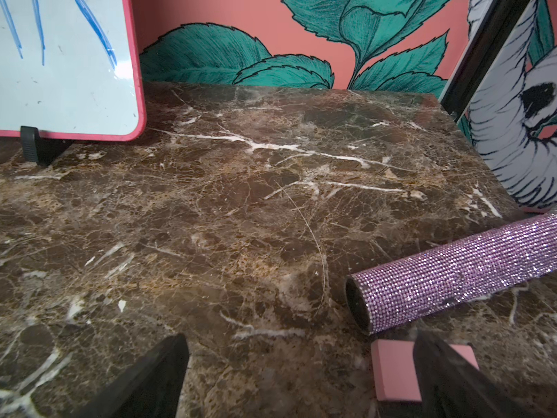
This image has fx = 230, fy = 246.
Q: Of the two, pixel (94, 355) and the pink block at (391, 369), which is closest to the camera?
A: Looks like the pink block at (391, 369).
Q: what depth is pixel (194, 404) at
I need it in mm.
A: It's about 139 mm away.
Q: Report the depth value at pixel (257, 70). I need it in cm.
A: Its depth is about 39.6 cm.
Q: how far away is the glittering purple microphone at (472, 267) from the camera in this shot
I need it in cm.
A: It's 14.9 cm away.
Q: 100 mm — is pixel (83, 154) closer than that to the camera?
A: no
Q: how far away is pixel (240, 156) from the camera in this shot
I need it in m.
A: Approximately 0.276 m.
